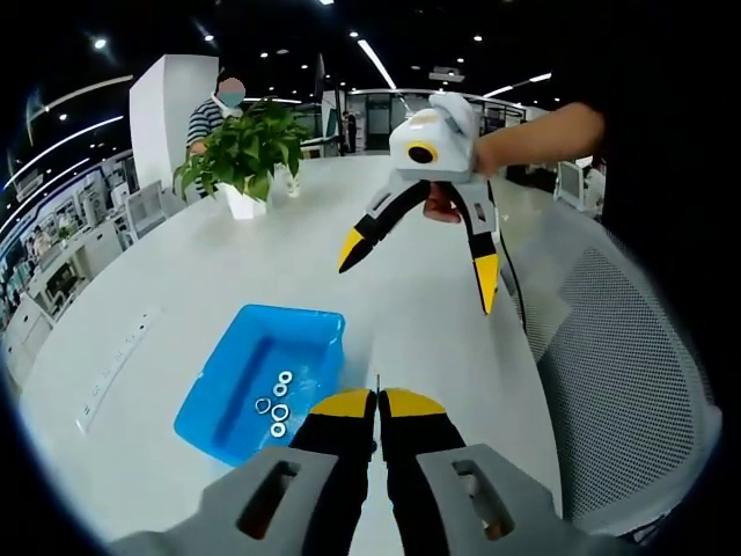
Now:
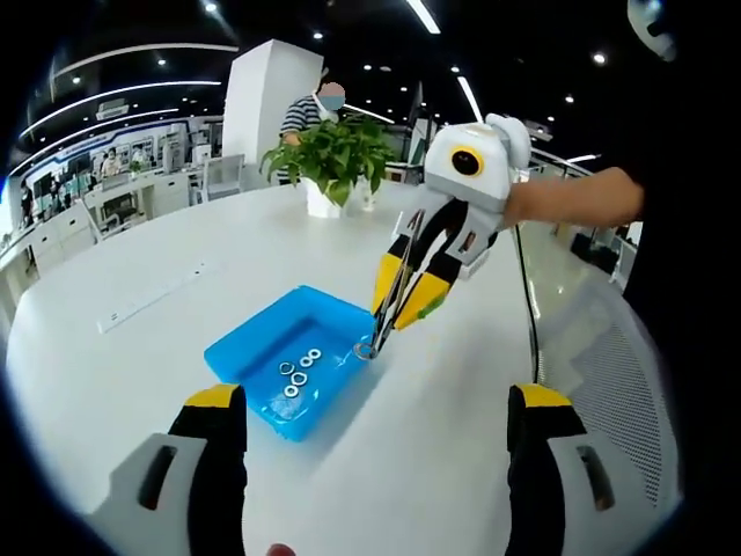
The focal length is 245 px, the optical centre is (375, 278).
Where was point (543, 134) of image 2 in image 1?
[455, 77]
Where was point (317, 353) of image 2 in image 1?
[288, 376]
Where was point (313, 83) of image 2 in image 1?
[211, 87]
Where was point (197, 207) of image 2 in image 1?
[129, 251]
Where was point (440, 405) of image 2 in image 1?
[439, 387]
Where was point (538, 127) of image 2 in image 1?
[449, 71]
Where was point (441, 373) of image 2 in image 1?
[426, 350]
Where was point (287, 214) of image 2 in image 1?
[214, 227]
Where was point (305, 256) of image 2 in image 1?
[242, 267]
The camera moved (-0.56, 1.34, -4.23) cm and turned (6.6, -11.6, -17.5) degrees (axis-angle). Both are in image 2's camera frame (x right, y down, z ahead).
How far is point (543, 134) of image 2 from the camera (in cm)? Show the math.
Same point in image 1: (455, 77)
Lens distortion: too large to triangulate
Depth by eye ~ 386.3 cm
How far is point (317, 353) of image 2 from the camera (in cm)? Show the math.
Same point in image 1: (288, 376)
Lens distortion: too large to triangulate
Depth by eye ~ 28.0 cm
